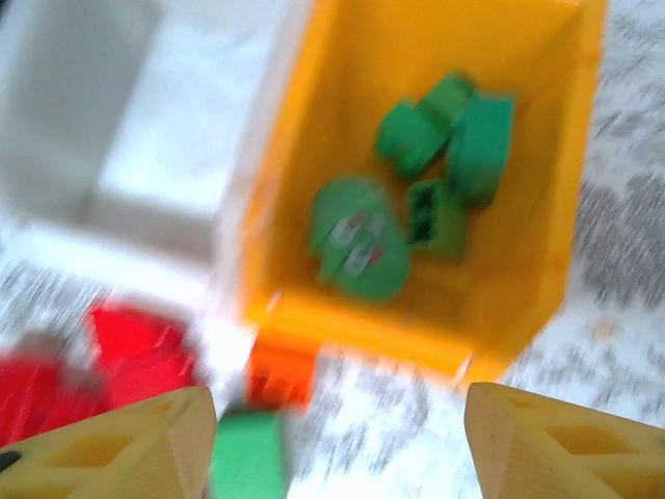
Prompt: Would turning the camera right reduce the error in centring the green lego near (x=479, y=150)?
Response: Yes.

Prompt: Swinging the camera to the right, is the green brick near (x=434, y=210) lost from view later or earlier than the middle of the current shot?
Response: Later.

